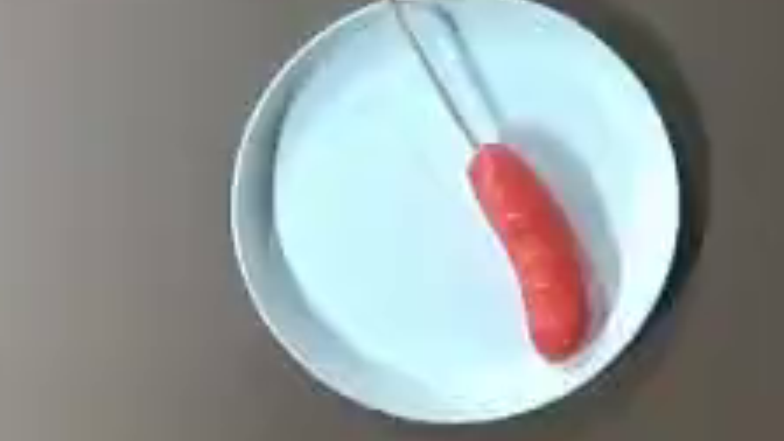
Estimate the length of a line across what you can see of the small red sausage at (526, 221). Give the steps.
Physical size ≈ 9.2 cm
Edge pixels: (496, 144), (577, 349)
Size in the image = √((577 − 496)² + (349 − 144)²) = 220 px
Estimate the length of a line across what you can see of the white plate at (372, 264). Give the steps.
Physical size ≈ 18.3 cm
Edge pixels: (232, 206), (677, 206)
Size in the image = 677 − 232 = 445 px
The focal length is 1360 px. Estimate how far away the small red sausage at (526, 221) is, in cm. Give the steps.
Distance from the camera = focal length × physical size / size in the image = 1360 × 9.2 / 220 = 56.9 cm
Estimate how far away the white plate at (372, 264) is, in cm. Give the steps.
Distance from the camera = focal length × physical size / size in the image = 1360 × 18.3 / 445 = 55.9 cm
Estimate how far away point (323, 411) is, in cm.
59.4
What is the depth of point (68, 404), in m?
0.60
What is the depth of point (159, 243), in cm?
58.8
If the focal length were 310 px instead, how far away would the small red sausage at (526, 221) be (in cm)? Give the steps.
Distance from the camera = focal length × physical size / size in the image = 310 × 9.2 / 220 = 13.0 cm
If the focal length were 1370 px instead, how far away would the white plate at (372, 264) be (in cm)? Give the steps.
Distance from the camera = focal length × physical size / size in the image = 1370 × 18.3 / 445 = 56.3 cm
